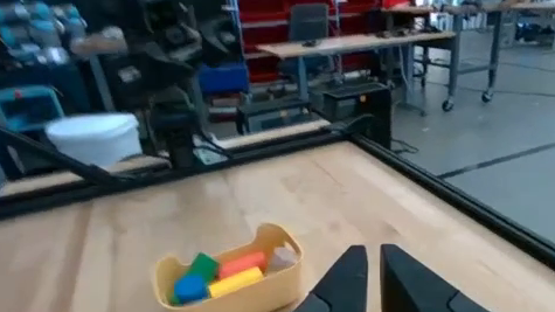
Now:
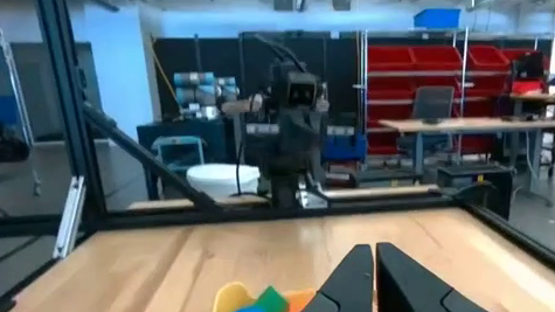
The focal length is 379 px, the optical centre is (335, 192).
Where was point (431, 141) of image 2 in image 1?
[313, 63]
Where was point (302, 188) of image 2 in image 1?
[198, 144]
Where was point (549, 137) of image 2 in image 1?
[419, 49]
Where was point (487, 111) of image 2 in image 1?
[362, 27]
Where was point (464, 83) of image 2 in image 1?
out of view
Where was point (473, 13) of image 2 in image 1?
out of view
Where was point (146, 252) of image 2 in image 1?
[48, 240]
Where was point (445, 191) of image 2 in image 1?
[334, 126]
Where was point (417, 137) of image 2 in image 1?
[299, 61]
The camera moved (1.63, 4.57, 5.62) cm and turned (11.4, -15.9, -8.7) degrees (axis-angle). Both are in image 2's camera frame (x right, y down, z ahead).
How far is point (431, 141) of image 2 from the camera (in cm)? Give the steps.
In image 1: (313, 63)
Lens distortion: small
Corrected for the turn = (313, 63) rotated by (-11.4, 15.9, 8.7) degrees = (432, 147)
Parallax in y = 147 - 141 = 6 px, too small to triangulate
Depth by eye: about 367.4 cm
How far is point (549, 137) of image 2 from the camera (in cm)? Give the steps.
In image 1: (419, 49)
Lens distortion: small
Corrected for the turn = (419, 49) rotated by (-11.4, 15.9, 8.7) degrees = (549, 142)
Parallax in y = 142 - 137 = 5 px, too small to triangulate
Depth by eye: about 413.5 cm
